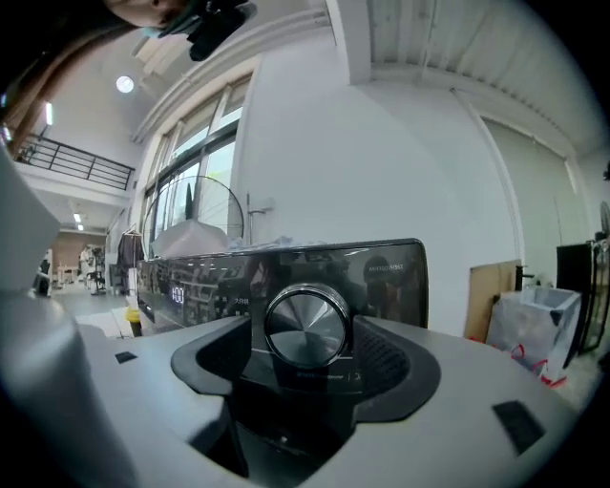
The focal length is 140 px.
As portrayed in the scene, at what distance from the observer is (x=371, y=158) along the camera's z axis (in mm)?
817

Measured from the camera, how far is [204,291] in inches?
5.44

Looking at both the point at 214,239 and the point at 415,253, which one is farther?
the point at 214,239

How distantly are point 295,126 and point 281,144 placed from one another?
7.95 inches

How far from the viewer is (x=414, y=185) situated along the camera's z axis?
0.741 metres

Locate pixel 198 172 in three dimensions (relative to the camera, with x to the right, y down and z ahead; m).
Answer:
(-1.463, -0.986, 1.588)

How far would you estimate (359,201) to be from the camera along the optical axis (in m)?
0.824

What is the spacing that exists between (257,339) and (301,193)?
91.6 cm

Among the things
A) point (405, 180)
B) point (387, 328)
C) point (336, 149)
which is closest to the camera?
point (387, 328)

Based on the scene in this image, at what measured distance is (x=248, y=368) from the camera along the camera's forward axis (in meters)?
0.104

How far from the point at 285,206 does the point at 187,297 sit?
85.6cm

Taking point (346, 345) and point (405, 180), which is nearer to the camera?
point (346, 345)

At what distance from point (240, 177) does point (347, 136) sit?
87.9 centimetres

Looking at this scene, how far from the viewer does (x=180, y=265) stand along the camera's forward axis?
0.156 m

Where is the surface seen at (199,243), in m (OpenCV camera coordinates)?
(-0.230, -0.002, 0.271)

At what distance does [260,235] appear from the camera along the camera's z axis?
0.974 m

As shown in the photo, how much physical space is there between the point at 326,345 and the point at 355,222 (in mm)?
816

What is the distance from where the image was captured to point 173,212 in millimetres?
1730

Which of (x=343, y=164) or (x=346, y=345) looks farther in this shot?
(x=343, y=164)

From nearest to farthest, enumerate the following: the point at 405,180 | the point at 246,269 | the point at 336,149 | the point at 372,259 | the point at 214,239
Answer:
the point at 372,259, the point at 246,269, the point at 214,239, the point at 405,180, the point at 336,149

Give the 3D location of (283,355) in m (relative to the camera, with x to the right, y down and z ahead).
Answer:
(-0.016, 0.081, 0.089)

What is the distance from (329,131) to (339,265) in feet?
3.825

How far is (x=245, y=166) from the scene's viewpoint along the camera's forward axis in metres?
1.057
